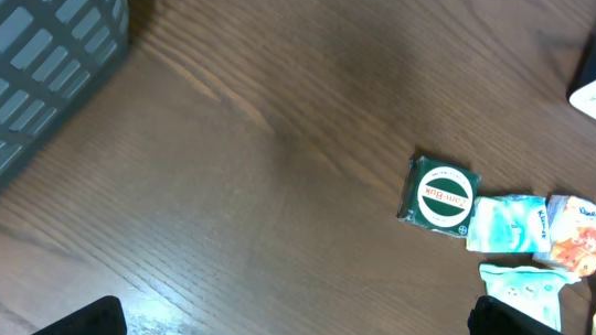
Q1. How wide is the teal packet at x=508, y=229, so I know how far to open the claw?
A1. 5.3cm

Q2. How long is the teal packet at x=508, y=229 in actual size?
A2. 7.5cm

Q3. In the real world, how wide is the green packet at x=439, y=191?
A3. 6.5cm

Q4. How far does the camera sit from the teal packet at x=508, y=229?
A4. 33.2cm

